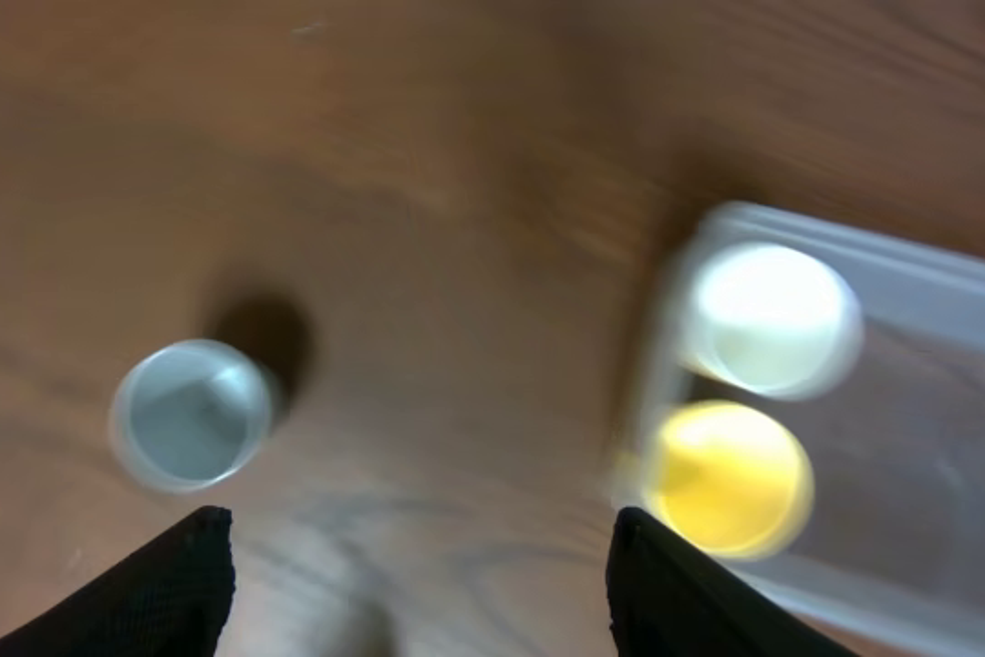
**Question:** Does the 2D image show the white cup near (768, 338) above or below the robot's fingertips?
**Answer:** The white cup near (768, 338) appears above the robot's fingertips in the 2D image.

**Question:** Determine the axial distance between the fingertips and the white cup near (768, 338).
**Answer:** Around 8 inches forward.

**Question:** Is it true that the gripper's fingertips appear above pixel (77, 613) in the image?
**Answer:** Yes.

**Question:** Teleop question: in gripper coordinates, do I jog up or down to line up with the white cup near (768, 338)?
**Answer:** For pointing at the white cup near (768, 338), the required vertical shift in gripper coordinates is down.

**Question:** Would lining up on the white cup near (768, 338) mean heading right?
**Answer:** yes

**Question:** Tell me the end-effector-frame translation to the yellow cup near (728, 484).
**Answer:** It's 6 inches to the right, 6 inches down and 7 inches forward in the gripper's frame.

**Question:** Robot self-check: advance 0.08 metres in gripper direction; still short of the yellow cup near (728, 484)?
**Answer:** yes

